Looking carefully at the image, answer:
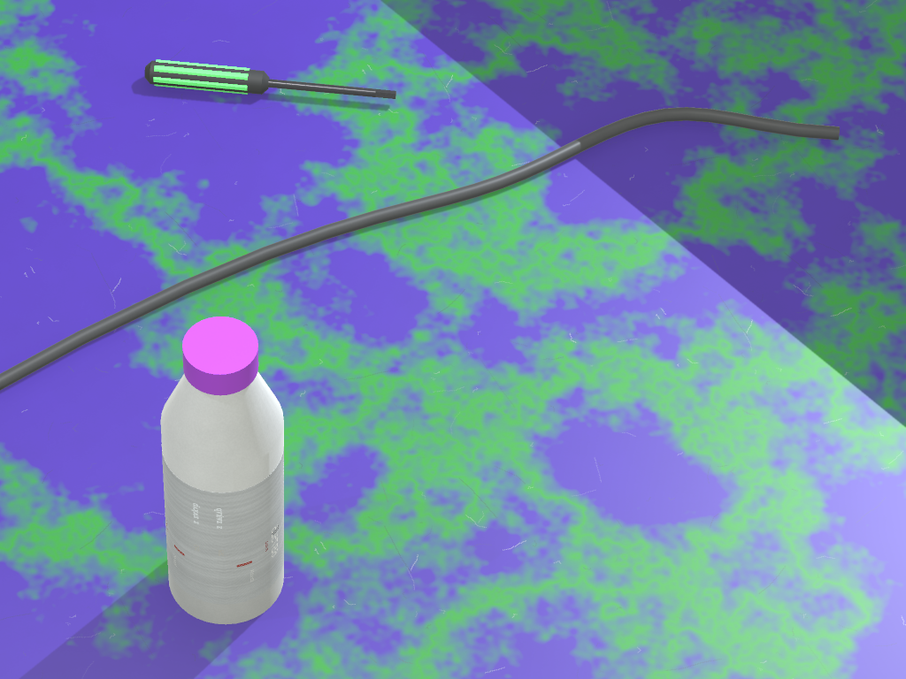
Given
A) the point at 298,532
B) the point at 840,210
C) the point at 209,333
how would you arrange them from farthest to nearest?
the point at 840,210 → the point at 298,532 → the point at 209,333

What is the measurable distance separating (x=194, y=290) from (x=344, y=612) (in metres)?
0.193

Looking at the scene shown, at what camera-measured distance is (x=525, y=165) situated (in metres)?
1.492

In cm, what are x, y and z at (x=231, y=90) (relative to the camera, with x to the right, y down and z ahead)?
(-10.9, -12.3, 151.9)

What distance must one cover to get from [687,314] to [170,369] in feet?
0.799

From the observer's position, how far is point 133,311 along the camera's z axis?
1.423m

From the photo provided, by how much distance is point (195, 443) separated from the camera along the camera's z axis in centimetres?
123.3

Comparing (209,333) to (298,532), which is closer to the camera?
(209,333)

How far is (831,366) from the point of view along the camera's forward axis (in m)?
1.427

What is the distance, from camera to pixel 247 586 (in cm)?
130.2

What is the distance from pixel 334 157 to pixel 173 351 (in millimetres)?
144

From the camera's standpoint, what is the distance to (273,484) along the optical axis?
1264 mm

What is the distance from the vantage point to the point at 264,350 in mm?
1419

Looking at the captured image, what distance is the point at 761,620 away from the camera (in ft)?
4.374

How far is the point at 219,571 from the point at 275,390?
0.449 ft

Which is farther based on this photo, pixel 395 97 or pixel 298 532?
pixel 395 97

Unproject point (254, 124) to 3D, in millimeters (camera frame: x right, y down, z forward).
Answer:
(-98, -106, 1511)

